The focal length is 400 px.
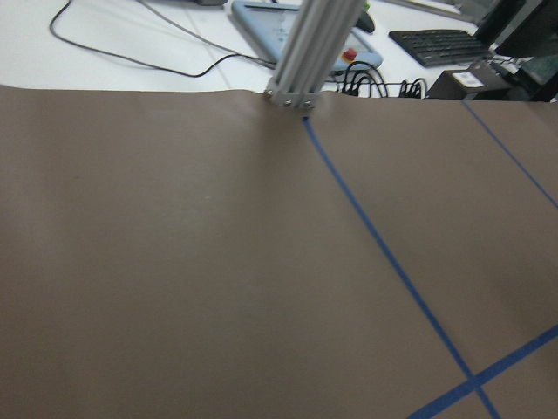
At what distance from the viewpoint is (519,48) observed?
953mm

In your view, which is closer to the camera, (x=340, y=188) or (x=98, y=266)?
(x=98, y=266)

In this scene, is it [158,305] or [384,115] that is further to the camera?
[384,115]

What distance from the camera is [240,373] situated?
304 mm

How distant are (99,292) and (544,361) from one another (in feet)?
1.469

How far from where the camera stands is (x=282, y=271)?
1.224 feet

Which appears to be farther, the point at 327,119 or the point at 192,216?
the point at 327,119

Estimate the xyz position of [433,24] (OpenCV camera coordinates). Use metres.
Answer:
(0.506, -0.610, 1.322)

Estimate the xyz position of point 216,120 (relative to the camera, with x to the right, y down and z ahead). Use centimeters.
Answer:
(-7.2, -10.5, 46.5)

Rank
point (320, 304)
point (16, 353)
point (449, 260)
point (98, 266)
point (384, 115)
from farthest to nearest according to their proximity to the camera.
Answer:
1. point (384, 115)
2. point (449, 260)
3. point (320, 304)
4. point (98, 266)
5. point (16, 353)

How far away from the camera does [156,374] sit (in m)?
0.281

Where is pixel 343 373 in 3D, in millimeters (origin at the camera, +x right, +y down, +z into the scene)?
(53, 134, 335)

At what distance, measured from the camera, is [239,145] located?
45.3 centimetres

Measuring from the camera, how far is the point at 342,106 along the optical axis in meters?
0.587

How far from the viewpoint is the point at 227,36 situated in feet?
2.602

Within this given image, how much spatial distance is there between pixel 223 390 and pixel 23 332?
140 mm

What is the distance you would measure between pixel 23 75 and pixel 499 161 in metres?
0.723

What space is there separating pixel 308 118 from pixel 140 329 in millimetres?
347

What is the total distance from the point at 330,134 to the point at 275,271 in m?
0.235

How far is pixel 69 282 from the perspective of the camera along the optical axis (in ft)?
0.971

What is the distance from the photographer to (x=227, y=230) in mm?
377

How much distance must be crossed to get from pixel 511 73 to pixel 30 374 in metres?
1.314

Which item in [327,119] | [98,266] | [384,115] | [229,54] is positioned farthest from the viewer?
[229,54]
